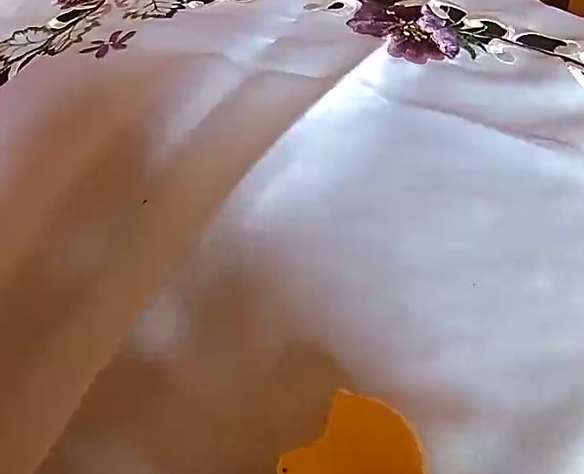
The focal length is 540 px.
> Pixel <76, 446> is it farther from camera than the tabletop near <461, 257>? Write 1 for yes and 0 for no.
0
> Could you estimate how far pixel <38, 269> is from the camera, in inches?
Its depth is about 6.4 in.
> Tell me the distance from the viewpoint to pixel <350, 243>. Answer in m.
Roughly 0.161 m.
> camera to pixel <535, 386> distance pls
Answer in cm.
About 12.6 cm from the camera.
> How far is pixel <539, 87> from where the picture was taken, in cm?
About 21.2 cm from the camera.
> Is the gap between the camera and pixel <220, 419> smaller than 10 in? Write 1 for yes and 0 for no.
1
